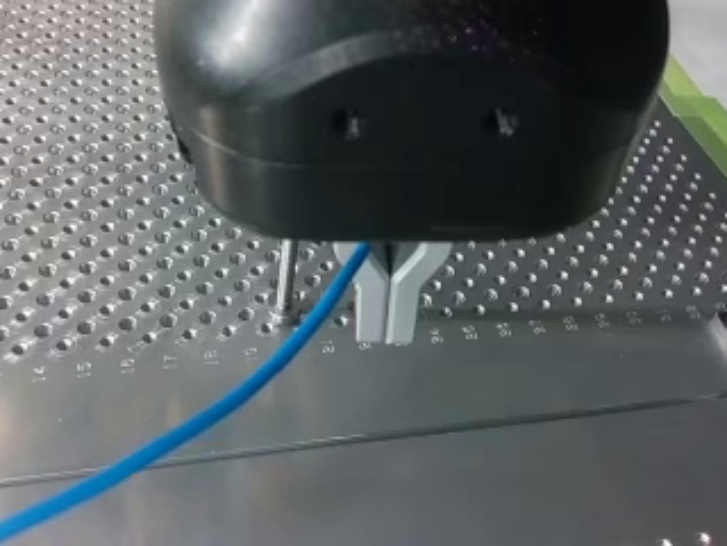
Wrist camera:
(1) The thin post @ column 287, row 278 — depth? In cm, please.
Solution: 34.3
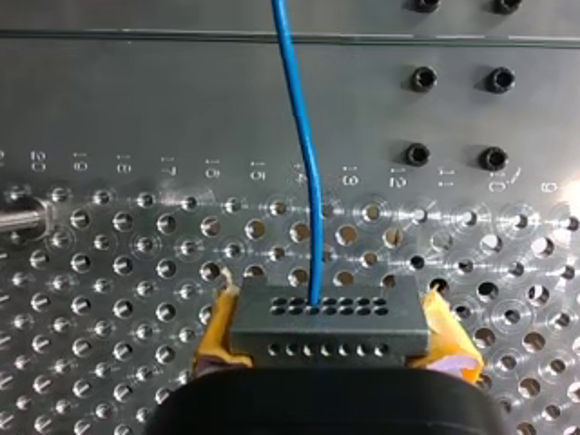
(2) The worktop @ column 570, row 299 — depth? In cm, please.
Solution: 21.9
